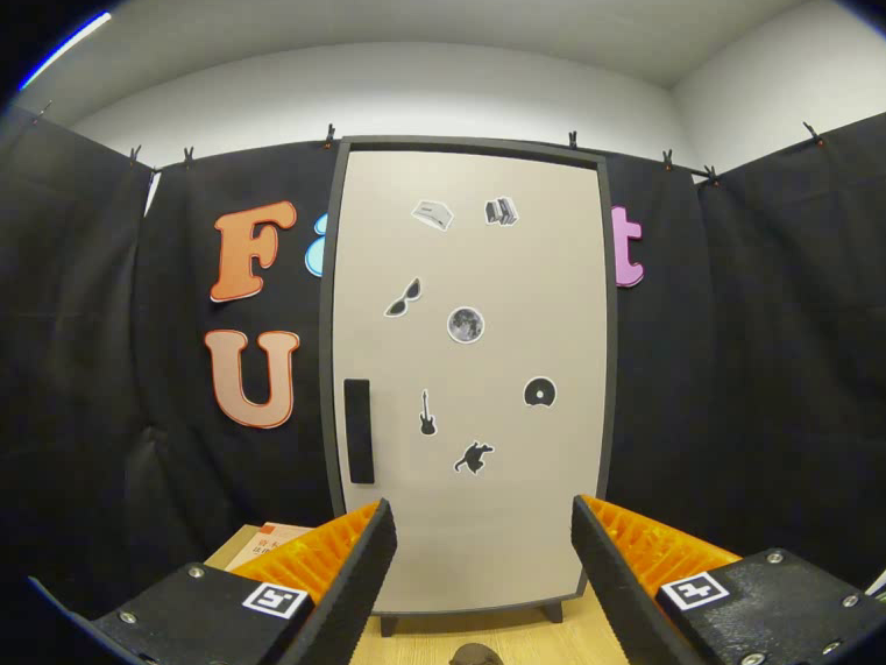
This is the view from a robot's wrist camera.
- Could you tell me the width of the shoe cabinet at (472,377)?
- approximately 37.1 cm
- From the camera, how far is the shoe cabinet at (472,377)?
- approximately 45.6 cm
